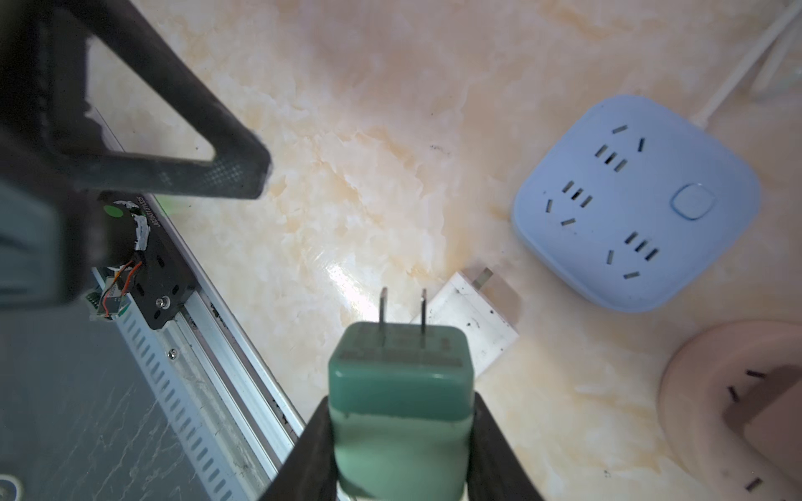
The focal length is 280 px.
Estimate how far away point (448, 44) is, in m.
0.220
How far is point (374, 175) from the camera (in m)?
0.235
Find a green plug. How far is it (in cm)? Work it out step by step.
Position in the image: (399, 368)
Opposite edges: (329, 394), (473, 394)
Size in pixels = 473 - 329 = 144 px
Physical size ≈ 3.9 cm
Depth = focal length * physical size / size in pixels = 280 * 3.9 / 144 = 7.6 cm
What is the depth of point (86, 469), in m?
0.323
